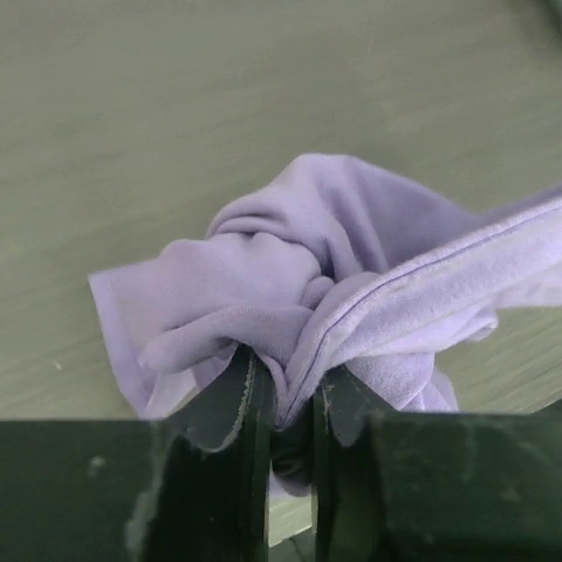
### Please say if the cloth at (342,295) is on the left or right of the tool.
Right!

